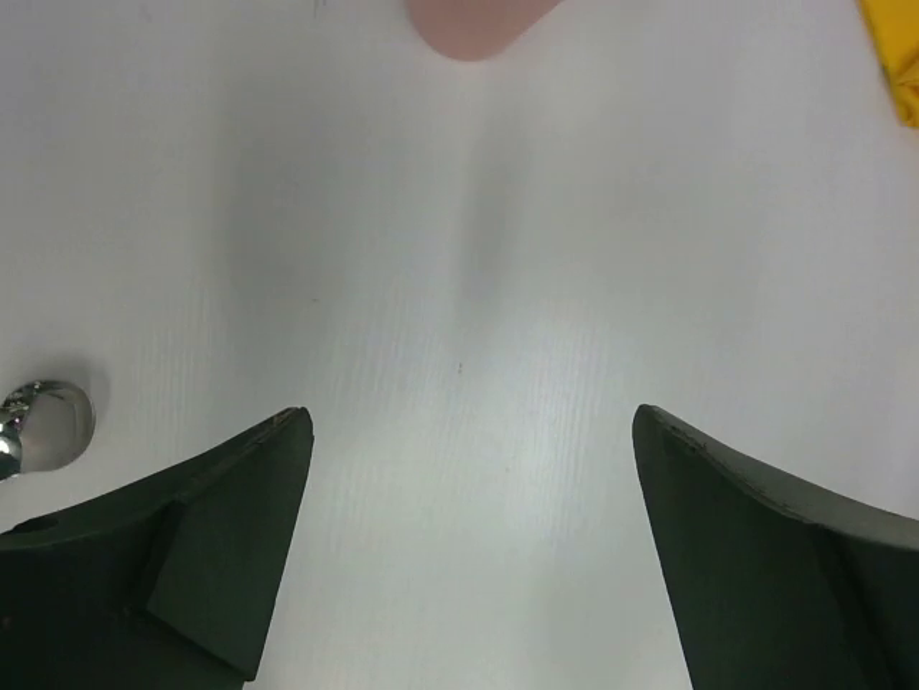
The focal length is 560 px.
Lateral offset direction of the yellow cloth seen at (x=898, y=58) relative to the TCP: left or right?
I'd say right.

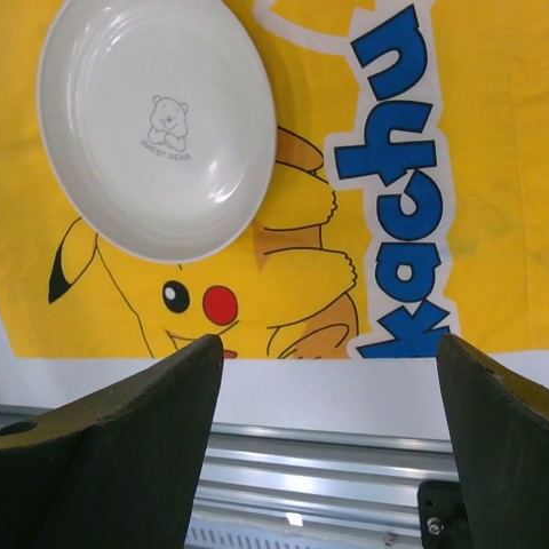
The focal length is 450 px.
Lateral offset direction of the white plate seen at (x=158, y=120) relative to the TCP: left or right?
I'd say left.

